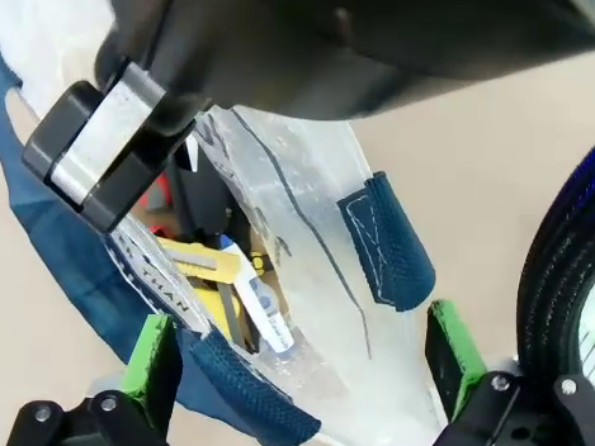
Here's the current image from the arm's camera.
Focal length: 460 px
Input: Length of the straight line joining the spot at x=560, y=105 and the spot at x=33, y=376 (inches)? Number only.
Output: 23.8
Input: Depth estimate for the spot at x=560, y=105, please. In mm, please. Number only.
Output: 449
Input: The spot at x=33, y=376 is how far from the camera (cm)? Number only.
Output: 34.9
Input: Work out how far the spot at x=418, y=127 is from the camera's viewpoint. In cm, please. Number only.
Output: 41.6
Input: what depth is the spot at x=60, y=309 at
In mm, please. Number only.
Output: 357
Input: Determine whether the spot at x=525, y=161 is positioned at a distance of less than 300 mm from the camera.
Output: No
